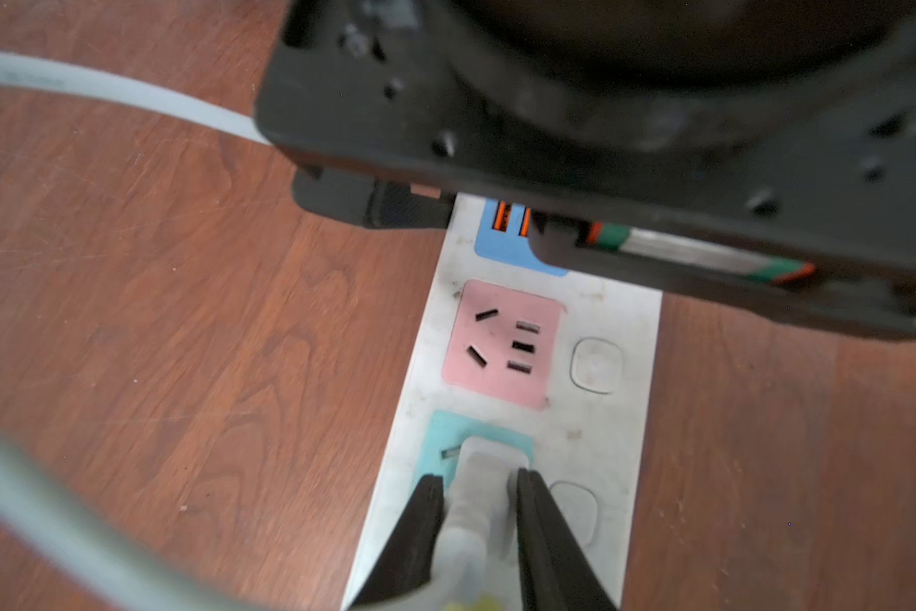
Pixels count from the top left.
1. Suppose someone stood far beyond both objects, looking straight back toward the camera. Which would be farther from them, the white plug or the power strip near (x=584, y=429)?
the white plug
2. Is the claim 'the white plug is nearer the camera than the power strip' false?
no
